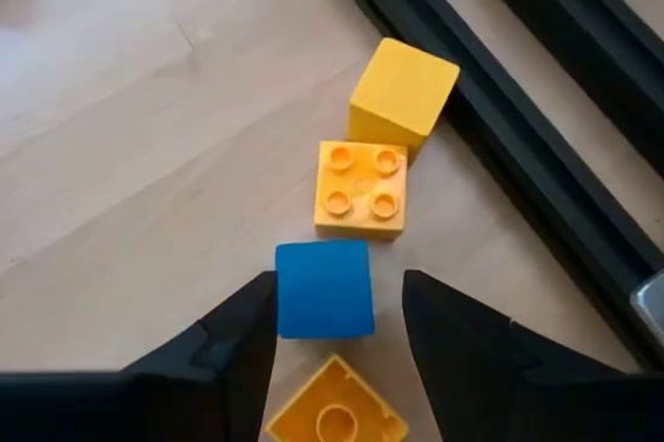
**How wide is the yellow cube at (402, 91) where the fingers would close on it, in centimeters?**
~3.1 centimeters

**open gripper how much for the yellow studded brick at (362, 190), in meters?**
~0.032 meters

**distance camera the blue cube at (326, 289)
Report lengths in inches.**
~5.1 inches

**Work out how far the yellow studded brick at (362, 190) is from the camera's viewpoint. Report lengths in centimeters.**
~14.3 centimeters

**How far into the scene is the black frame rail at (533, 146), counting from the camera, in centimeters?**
~14.6 centimeters

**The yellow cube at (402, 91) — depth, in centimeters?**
~14.0 centimeters

